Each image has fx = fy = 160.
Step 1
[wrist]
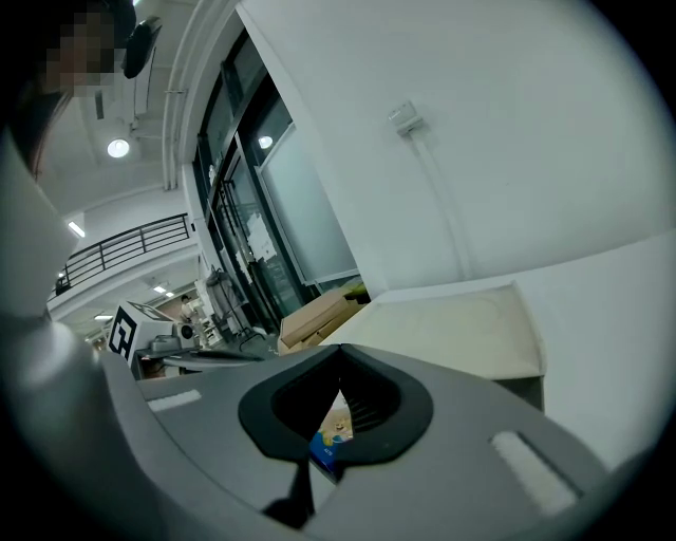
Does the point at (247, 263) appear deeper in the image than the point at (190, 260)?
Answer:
No
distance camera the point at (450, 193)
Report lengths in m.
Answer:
0.37 meters
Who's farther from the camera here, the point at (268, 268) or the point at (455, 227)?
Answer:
The point at (268, 268)
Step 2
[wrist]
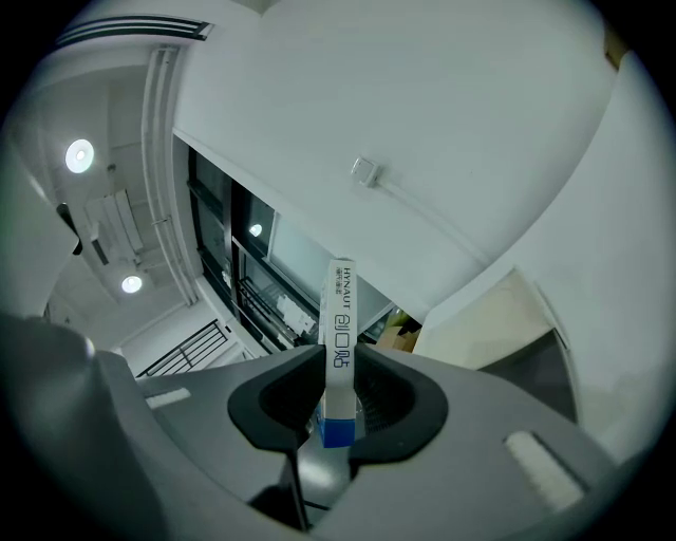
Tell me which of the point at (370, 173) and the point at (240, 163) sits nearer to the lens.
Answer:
The point at (370, 173)
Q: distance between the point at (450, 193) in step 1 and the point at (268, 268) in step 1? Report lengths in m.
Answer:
1.82 meters
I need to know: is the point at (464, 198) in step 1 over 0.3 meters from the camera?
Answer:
Yes
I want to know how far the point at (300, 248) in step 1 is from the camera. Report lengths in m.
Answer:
1.37 meters
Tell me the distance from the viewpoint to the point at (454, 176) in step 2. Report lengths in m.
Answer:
0.39 meters
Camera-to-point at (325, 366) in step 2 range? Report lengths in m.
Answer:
0.10 meters
